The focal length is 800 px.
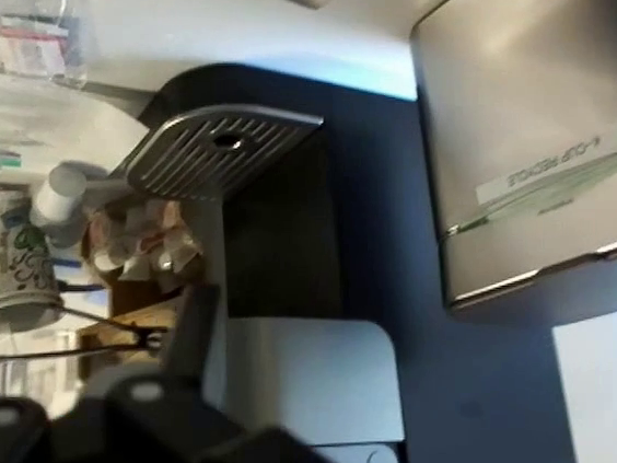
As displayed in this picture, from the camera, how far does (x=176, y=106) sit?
2.052 feet

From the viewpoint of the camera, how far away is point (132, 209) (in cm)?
87.0

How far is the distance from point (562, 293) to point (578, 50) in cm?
14.7

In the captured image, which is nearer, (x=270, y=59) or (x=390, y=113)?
(x=270, y=59)

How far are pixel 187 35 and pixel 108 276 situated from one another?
1.330ft

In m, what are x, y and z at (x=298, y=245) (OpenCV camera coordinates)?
(-0.009, 0.012, 0.672)

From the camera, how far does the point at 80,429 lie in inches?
4.43

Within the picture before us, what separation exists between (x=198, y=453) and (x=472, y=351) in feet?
1.898

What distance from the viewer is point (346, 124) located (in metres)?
0.661

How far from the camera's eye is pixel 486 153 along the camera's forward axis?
0.519 m

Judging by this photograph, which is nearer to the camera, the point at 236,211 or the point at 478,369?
the point at 478,369

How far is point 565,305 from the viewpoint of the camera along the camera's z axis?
0.533 metres

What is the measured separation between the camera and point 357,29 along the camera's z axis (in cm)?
59.7

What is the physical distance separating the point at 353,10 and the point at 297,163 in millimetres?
154

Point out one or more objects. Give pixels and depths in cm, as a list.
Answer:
- coffee machine (323, 369): 57.7 cm

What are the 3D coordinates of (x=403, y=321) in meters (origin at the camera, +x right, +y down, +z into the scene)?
(0.073, 0.070, 0.626)

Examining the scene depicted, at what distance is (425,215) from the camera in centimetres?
67.2

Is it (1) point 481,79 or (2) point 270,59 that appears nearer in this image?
(1) point 481,79
